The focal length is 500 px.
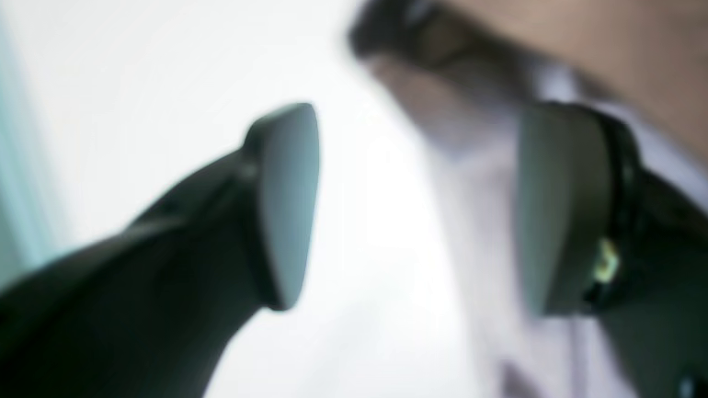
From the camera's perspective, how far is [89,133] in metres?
0.33

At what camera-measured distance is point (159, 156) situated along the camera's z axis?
0.28 m

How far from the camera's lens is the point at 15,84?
0.37 meters

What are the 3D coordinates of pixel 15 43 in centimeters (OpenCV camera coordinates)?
(-21.2, -10.0, 34.2)

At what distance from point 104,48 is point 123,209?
0.363ft

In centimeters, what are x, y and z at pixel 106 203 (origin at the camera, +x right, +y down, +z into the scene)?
(-16.1, 0.2, 35.6)

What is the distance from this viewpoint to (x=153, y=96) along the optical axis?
26.3cm

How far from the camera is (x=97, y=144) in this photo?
0.33 meters

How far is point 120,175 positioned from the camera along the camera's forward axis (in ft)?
1.06

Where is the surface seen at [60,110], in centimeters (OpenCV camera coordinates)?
(-18.3, -5.7, 34.1)

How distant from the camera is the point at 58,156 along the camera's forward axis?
0.38 metres

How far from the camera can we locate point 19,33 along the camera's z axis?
1.088 feet

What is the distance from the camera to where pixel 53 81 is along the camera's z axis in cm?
32.8
